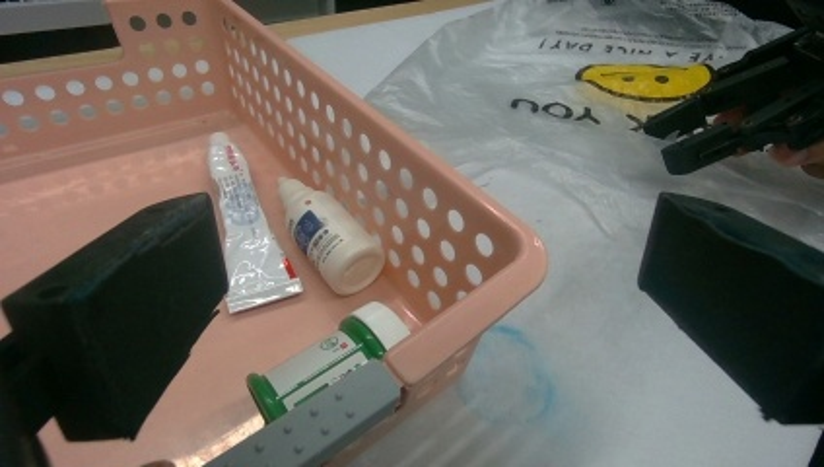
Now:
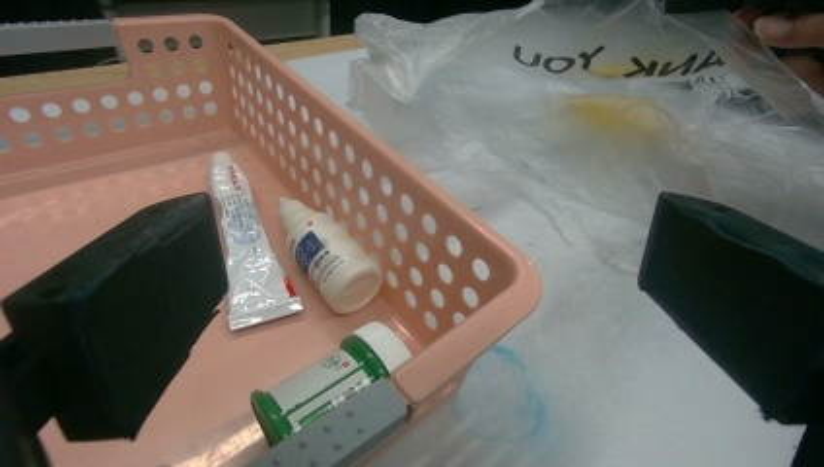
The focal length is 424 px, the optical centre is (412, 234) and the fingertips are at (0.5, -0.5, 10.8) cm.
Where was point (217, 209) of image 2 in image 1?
[214, 191]
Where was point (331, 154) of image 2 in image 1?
[328, 130]
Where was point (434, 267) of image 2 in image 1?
[436, 244]
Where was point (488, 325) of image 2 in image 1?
[489, 303]
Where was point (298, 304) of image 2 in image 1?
[298, 286]
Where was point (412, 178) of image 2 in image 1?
[411, 150]
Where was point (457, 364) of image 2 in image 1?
[455, 345]
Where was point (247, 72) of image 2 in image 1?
[243, 49]
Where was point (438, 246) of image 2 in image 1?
[439, 221]
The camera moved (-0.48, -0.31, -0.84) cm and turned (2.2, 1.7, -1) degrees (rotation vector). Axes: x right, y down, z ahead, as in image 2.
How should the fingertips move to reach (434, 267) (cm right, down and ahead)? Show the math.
In image 1: (436, 244)
Lens distortion: small
Without the rotation = (436, 244) rotated by (-2.2, -1.7, 1) degrees = (423, 261)
Disparity in x = 423 - 434 = -11 px
Pixels from centre = 423 - 412 = 11 px
Depth = (focal length · move right - pixels from centre · move ahead) / disparity = (424 · (-0.48) - 11 · (-0.84)) / (-11) = (-203.52 - (-9.24)) / (-11) = -194.28 / (-11) = 17.7 cm
Right of the camera = (x - centre x) · depth / focal length = (434 - 412) · 17.7 / 424 = 0.9 cm
Down from the camera = (y - centre y) · depth / focal length = (267 - 234) · 17.7 / 424 = 1.4 cm
Offset = (right, down, depth) - fingertips = (0.9, 1.4, 17.7) - (0.5, -0.5, 10.8) = (0.4, 1.9, 6.9) cm
Between the fingers? no
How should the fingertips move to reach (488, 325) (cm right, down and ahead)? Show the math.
In image 1: (489, 303)
Lens distortion: small
Without the rotation = (489, 303) rotated by (-2.2, -1.7, 1) degrees = (475, 321)
Disparity in x = 475 - 488 = -13 px
Pixels from centre = 475 - 412 = 63 px
Depth = (focal length · move right - pixels from centre · move ahead) / disparity = (424 · (-0.48) - 63 · (-0.84)) / (-13) = (-203.52 - (-52.92)) / (-13) = -150.6 / (-13) = 11.6 cm
Right of the camera = (x - centre x) · depth / focal length = (488 - 412) · 11.6 / 424 = 2.1 cm
Down from the camera = (y - centre y) · depth / focal length = (325 - 234) · 11.6 / 424 = 2.5 cm
Offset = (right, down, depth) - fingertips = (2.1, 2.5, 11.6) - (0.5, -0.5, 10.8) = (1.6, 3.0, 0.8) cm
Between the fingers? no
